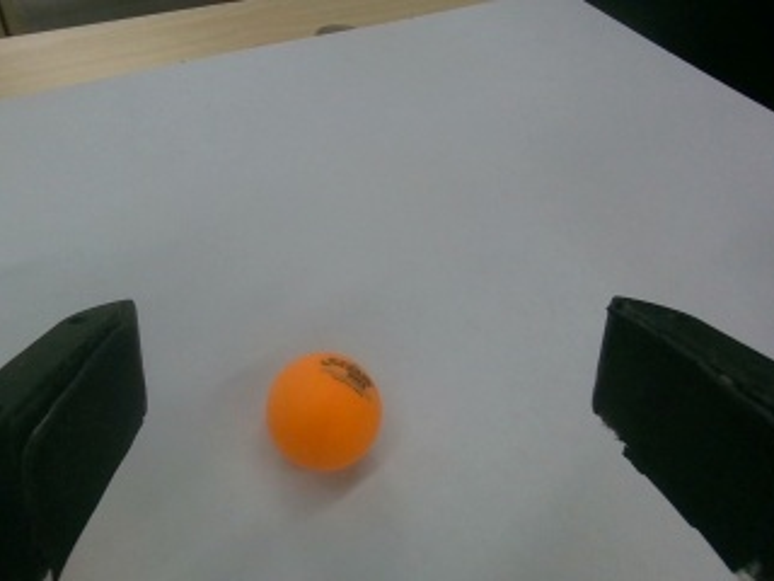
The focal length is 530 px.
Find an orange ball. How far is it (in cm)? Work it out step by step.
Pixel: (325, 410)
Opposite edges: (324, 352), (324, 473)
Size in pixels = 473 − 352 = 121 px
Actual size ≈ 4.0 cm
Distance from the camera = focal length × actual size / size in pixels = 530 × 4.0 / 121 = 17.5 cm
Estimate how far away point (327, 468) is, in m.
0.175
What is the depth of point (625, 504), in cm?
20.1
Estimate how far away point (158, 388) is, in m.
0.200
